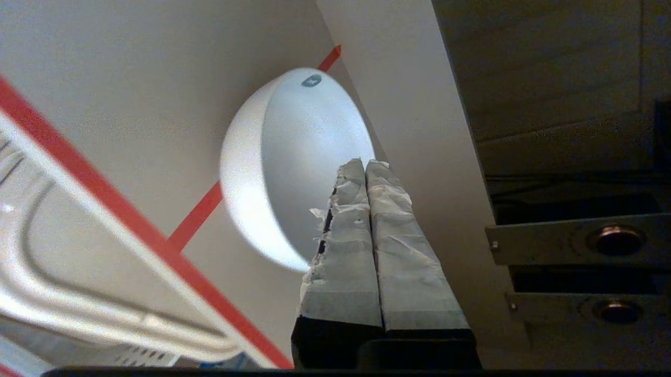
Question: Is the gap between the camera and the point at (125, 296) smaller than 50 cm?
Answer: yes

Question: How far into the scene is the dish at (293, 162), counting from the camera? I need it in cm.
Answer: Relative to the camera, the dish at (293, 162) sits at a depth of 23.9 cm.

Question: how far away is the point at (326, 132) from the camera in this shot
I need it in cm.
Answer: The point at (326, 132) sits 23.7 cm from the camera.

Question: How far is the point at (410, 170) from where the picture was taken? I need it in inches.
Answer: In camera coordinates, the point at (410, 170) has a depth of 15.9 in.

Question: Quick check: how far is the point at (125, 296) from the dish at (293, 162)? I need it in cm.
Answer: The Euclidean distance from the point at (125, 296) to the dish at (293, 162) measures 15.6 cm.

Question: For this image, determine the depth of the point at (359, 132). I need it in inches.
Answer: Measured from the camera, the point at (359, 132) is 9.5 in away.

